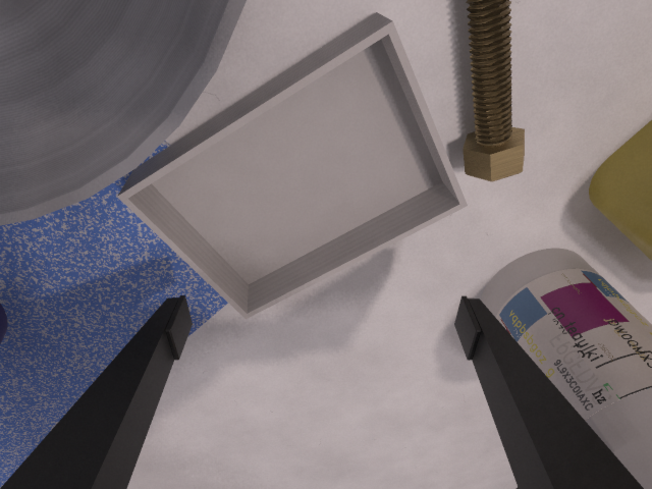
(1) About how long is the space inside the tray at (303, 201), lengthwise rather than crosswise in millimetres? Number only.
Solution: 89
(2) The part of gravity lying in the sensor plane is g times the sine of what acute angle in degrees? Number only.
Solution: 36
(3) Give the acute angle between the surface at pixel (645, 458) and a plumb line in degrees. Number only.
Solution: 30
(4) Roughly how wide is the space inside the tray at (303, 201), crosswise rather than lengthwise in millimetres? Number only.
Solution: 61
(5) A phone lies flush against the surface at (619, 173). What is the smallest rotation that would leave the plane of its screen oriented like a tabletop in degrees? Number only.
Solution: 90
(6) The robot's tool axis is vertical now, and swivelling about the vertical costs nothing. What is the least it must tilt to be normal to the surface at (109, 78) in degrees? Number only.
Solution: 42
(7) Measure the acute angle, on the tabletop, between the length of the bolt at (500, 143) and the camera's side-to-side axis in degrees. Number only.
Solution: 74
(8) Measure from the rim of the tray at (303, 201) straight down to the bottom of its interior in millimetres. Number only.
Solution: 17
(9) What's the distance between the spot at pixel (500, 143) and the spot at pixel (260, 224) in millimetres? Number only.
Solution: 89
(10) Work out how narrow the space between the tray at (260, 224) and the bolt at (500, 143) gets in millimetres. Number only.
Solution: 5
